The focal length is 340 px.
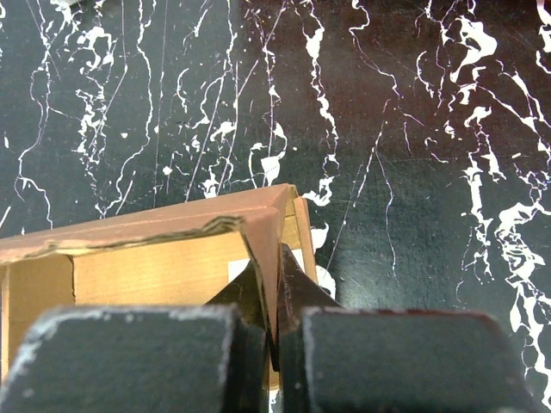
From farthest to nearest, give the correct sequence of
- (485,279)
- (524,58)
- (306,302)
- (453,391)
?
(524,58) > (485,279) > (306,302) > (453,391)

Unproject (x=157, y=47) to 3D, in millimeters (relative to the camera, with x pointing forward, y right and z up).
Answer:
(282, -102, 137)

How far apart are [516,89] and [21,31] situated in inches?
16.31

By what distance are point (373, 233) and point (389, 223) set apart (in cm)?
1.4

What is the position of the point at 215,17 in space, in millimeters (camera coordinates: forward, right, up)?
(283, -54, 163)

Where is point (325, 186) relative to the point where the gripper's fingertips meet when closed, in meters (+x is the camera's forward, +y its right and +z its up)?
(0.096, 0.036, 0.037)

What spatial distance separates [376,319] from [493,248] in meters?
0.24

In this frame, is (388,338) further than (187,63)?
No

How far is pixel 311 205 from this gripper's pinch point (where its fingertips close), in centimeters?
10.0

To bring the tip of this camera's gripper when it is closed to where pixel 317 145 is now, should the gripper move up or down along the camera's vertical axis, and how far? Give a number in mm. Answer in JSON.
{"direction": "up", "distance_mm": 67}

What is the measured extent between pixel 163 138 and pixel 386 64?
18.4cm

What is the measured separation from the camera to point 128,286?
22.3 cm

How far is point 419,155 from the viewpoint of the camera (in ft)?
0.80

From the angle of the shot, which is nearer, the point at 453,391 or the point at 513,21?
the point at 453,391

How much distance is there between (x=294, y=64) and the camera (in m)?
0.27

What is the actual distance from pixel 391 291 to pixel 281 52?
7.94 inches

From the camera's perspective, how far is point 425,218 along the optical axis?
9.21 inches

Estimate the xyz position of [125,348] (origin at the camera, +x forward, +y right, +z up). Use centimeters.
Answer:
(3.2, -1.5, -1.3)

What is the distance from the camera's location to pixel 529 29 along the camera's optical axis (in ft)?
0.84

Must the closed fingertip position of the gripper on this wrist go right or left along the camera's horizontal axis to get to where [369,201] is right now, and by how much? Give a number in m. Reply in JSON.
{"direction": "right", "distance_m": 0.066}

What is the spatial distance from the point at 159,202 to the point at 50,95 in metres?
0.14

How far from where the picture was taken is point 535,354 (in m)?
0.21

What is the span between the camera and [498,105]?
24.6 cm

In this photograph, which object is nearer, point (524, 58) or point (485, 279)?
point (485, 279)

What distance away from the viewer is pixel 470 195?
9.23 inches

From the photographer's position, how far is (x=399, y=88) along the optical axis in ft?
0.84

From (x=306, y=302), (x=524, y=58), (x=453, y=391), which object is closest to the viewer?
(x=453, y=391)
